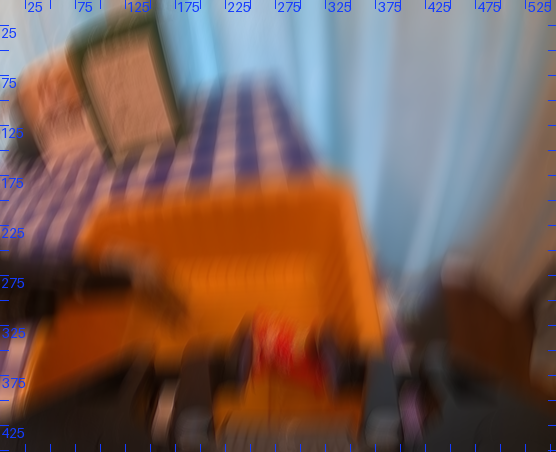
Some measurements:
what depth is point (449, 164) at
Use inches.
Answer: ~27.2 inches
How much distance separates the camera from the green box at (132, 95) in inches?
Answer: ~14.6 inches
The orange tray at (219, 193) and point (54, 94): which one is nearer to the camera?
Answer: The orange tray at (219, 193)
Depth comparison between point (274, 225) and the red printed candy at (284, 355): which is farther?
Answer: Point (274, 225)
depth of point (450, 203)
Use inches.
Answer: ~31.8 inches
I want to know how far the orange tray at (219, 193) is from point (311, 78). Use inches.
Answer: ~21.5 inches
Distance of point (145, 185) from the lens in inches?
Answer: ~14.4 inches
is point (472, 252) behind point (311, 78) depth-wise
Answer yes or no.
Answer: Yes
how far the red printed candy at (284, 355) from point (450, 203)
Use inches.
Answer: ~33.0 inches
